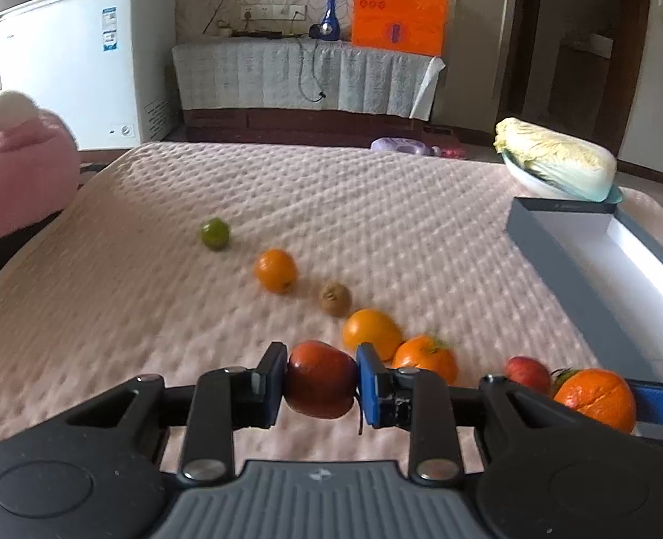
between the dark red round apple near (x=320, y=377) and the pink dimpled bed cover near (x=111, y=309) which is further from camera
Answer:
The pink dimpled bed cover
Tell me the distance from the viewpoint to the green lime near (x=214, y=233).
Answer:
33.2 cm
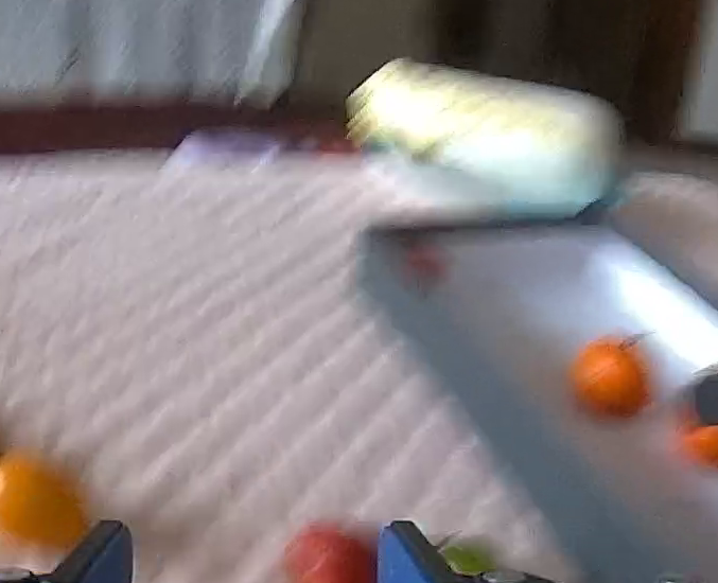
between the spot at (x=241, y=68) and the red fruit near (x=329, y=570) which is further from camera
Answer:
The spot at (x=241, y=68)
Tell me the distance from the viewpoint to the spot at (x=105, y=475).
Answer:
28.6 cm
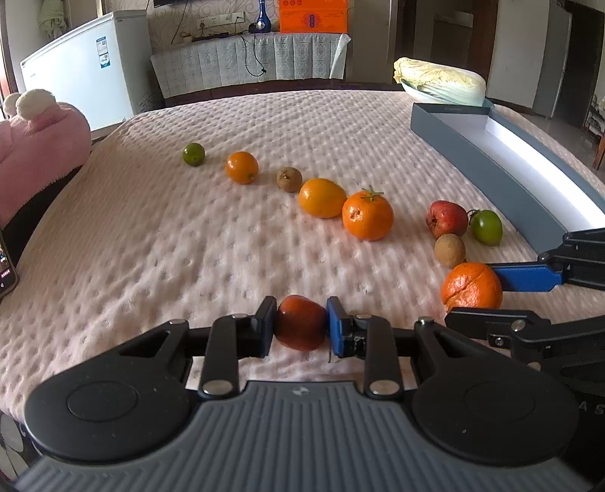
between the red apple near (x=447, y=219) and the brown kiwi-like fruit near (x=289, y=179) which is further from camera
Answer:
The brown kiwi-like fruit
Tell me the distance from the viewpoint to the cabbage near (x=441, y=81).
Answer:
43.5 cm
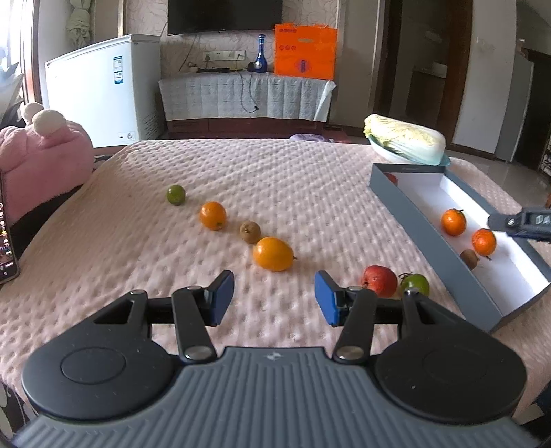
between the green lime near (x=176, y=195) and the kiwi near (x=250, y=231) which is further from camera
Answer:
The green lime
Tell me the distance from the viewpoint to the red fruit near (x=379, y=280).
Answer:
21.1 cm
